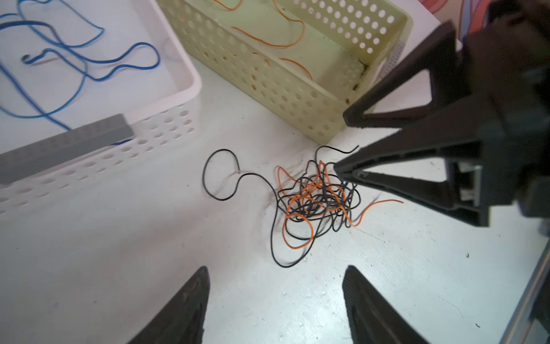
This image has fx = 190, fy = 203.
Query: I'd like the distance from the camera to the pale green basket at <356, 31>. I need it in metres. No need to be exact.
Result: Estimated at 0.31 m.
Query: I'd like the distance from the camera to the white basket at <75, 175>. I need it in metres. No need to be exact.
Result: Estimated at 0.17 m.
Query: In the end effector frame, what up/down move lines me up with the pale green basket at <356, 31>? I need it in metres. No need to be exact.
Result: Should be 0.13 m up.
Query: For a straight-on approach to the white basket at <75, 175>, what lateral and vertical repositioning does the gripper need first? I need it in metres. No need to be exact.
Result: Shift 0.17 m to the left and 0.01 m up.
Query: Which way to the pale green basket at <356, 31> from the tool tip, left or right?
Result: That's right.
